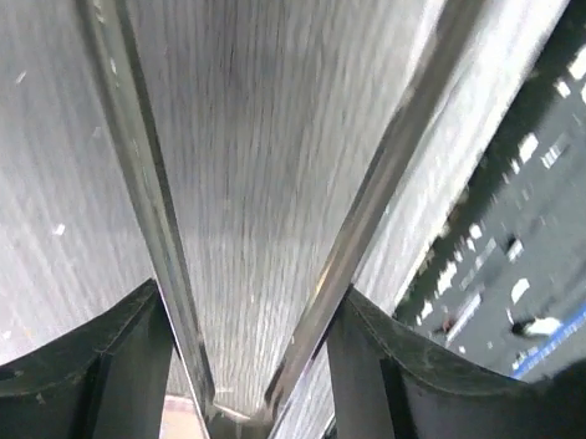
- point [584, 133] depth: 13.4 cm
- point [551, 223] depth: 16.1 cm
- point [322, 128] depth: 13.2 cm
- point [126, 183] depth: 14.5 cm
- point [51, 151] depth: 13.7 cm
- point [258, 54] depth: 11.6 cm
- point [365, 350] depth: 9.4 cm
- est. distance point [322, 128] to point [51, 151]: 7.8 cm
